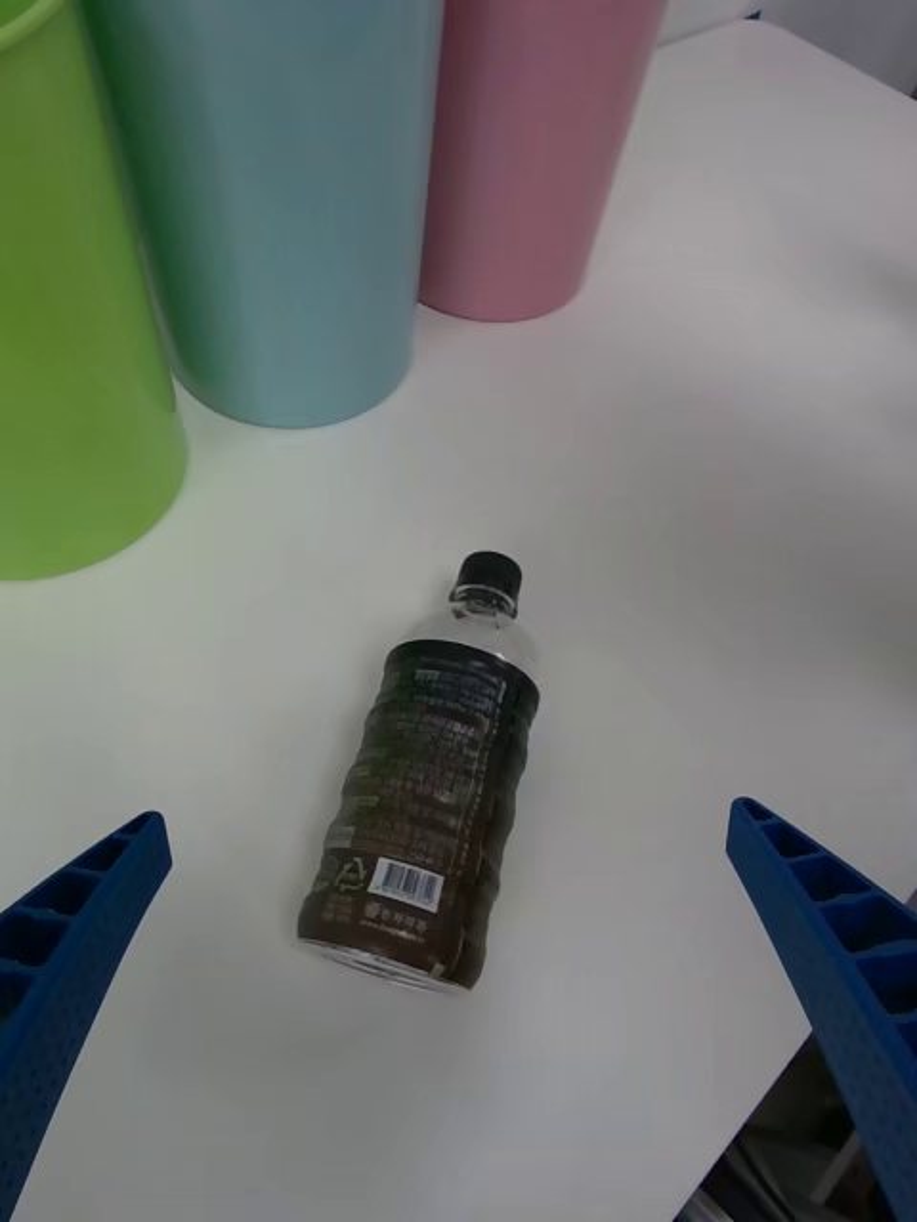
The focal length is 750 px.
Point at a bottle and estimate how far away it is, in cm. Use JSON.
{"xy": [411, 863], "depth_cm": 25.7}
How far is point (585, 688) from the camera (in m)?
0.360
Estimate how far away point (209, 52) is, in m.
0.280
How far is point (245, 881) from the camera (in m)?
0.301
